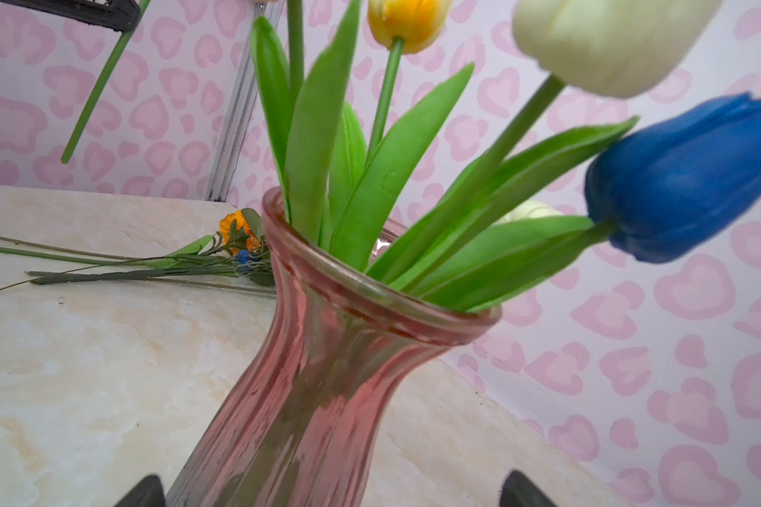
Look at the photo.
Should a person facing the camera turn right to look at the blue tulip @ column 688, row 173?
no
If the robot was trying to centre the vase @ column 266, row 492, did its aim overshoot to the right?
yes
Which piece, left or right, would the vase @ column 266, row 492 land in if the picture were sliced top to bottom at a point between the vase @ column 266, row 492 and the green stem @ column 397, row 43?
left
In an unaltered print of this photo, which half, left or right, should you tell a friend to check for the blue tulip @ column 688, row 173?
right
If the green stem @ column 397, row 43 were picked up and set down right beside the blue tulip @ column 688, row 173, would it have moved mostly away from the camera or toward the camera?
toward the camera
